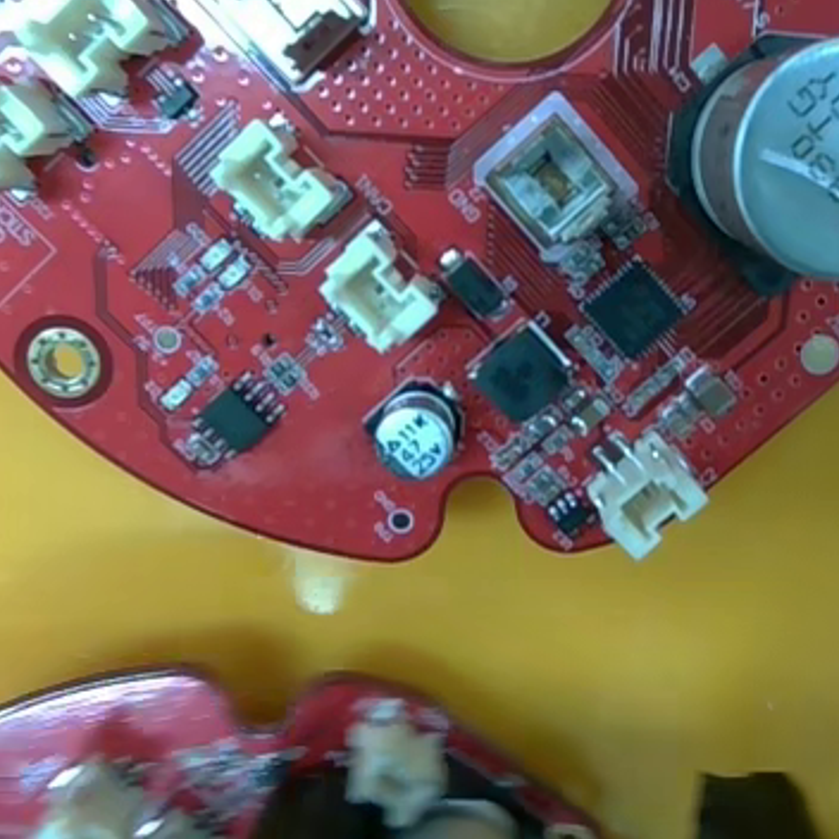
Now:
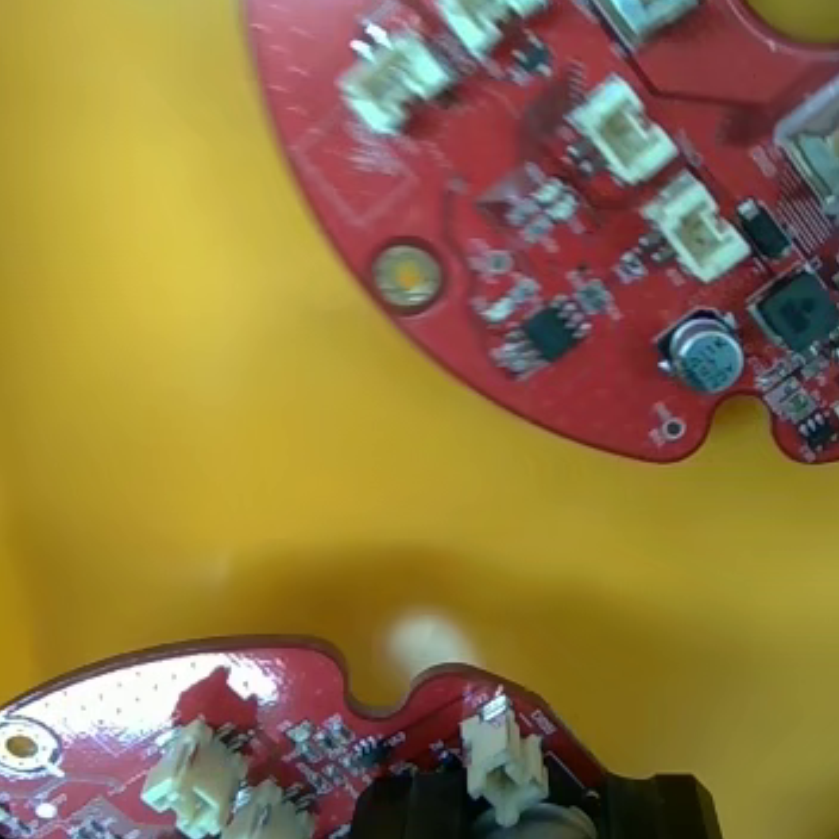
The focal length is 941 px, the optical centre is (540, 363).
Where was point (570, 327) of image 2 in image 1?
[262, 411]
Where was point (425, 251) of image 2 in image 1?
[81, 333]
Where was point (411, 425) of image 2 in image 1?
[143, 528]
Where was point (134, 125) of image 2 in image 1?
out of view
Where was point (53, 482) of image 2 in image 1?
out of view
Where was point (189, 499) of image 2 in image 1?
out of view
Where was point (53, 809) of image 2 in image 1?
out of view
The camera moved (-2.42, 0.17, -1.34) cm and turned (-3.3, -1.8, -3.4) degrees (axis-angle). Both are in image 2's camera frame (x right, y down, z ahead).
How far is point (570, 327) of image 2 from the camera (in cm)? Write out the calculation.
Same point in image 1: (262, 411)
Lens distortion: small
With the camera's turn undone = (262, 411) rotated by (3.3, 1.8, 3.4) degrees = (293, 341)
Parallax in x = 293 − 570 = -277 px
Pixels from centre = 293 − 540 = -247 px
Depth = (focal length × move right − pixels from centre × move ahead) ÷ parallax = (941 × (-2.42) − (-247) × (-1.34)) ÷ (-277) = (-2277.22 − 330.98) ÷ (-277) = -2608.2 ÷ (-277) = 9.4 cm
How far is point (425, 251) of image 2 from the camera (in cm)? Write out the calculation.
Same point in image 1: (81, 333)
Lens distortion: small
With the camera's turn undone = (81, 333) rotated by (3.3, 1.8, 3.4) degrees = (119, 253)
Parallax in x = 119 − 425 = -306 px
Pixels from centre = 119 − 540 = -421 px
Depth = (focal length × move right − pixels from centre × move ahead) ÷ parallax = (941 × (-2.42) − (-421) × (-1.34)) ÷ (-306) = (-2277.22 − 564.14) ÷ (-306) = -2841.36 ÷ (-306) = 9.3 cm
